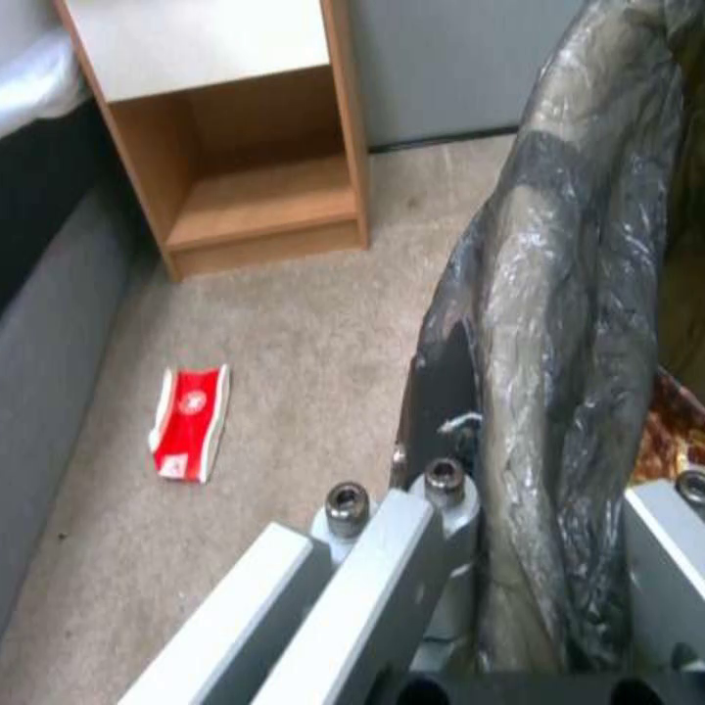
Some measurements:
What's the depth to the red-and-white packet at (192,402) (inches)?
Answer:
The red-and-white packet at (192,402) sits about 28.8 inches away.
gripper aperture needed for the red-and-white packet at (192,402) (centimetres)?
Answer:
Maybe 10.5 centimetres.
